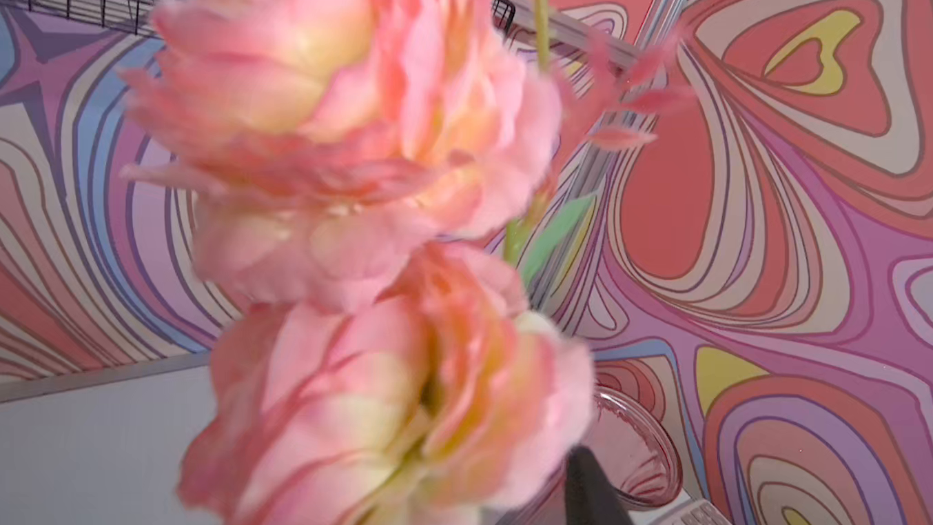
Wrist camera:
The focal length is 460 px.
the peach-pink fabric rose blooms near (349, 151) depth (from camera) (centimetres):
7
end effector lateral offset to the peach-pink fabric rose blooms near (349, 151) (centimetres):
left by 2
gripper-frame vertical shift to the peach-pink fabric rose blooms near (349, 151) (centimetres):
up by 6
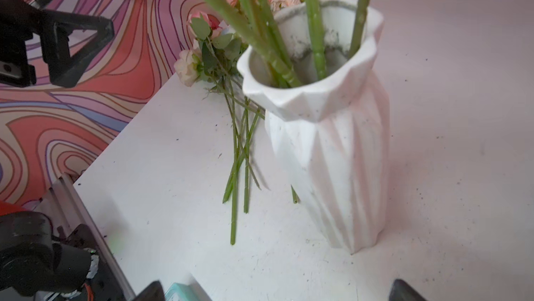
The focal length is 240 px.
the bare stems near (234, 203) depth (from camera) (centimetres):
37
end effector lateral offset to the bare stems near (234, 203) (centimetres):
left by 6
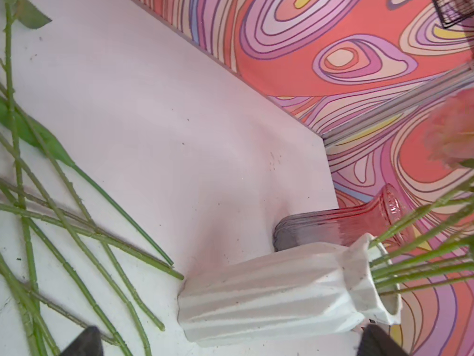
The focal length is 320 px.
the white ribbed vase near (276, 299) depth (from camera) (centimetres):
30
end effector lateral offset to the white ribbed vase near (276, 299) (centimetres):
right by 4
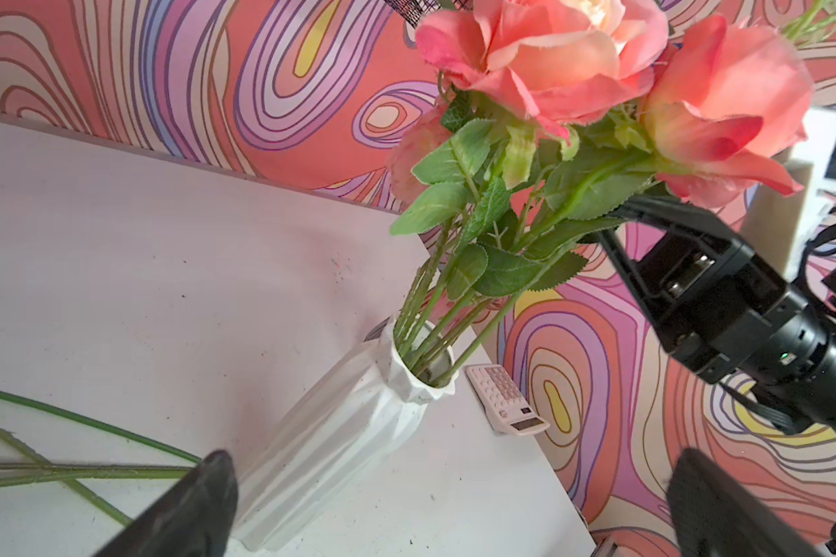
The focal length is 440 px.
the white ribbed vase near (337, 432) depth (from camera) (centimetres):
33
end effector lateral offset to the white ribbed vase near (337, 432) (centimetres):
left by 8
